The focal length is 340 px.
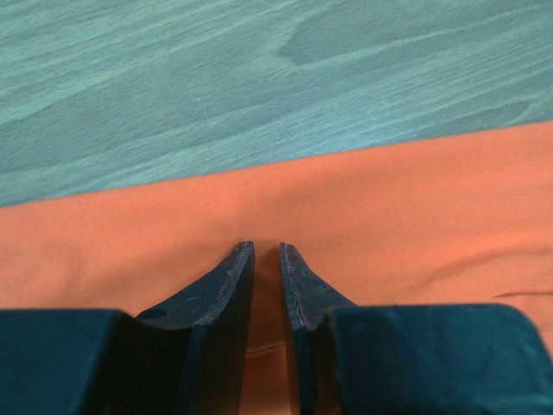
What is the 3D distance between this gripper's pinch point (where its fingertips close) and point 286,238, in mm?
11

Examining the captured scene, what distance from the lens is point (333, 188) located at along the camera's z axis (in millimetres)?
159

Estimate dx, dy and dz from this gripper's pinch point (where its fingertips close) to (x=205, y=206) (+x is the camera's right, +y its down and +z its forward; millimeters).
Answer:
(-27, -19, 1)

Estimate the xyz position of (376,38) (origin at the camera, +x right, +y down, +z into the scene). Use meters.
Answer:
(0.051, -0.092, 0.177)

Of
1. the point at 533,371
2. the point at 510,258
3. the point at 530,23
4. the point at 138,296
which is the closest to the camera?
the point at 533,371

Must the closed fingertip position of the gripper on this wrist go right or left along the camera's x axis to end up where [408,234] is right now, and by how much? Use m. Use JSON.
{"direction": "right", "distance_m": 0.067}

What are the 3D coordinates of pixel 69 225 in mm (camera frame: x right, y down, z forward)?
(-89, 5, 142)

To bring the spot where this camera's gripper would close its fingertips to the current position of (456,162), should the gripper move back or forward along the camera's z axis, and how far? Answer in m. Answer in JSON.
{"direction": "forward", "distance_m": 0.019}

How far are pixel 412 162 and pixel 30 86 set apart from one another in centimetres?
18.1

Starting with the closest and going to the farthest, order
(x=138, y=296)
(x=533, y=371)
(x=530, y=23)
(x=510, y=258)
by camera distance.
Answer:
(x=533, y=371), (x=138, y=296), (x=510, y=258), (x=530, y=23)

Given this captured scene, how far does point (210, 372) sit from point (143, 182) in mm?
110

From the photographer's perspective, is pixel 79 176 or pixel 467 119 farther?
pixel 467 119

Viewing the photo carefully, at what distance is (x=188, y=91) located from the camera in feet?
0.525

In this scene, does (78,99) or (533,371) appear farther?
(78,99)

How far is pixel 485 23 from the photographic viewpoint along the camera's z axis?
7.36 inches

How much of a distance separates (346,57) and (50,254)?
0.166m

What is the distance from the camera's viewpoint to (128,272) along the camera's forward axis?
0.464 feet

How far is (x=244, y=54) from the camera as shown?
0.166m

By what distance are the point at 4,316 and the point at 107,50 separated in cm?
15.9

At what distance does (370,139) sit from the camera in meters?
0.169

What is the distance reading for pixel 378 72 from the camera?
0.174 metres

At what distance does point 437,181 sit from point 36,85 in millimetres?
193

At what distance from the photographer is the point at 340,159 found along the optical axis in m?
0.162

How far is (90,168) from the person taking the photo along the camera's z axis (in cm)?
15.0

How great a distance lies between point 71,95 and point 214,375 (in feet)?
0.480

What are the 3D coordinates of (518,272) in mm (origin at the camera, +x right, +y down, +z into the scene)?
(117, 29, 163)

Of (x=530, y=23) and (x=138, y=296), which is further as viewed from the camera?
(x=530, y=23)
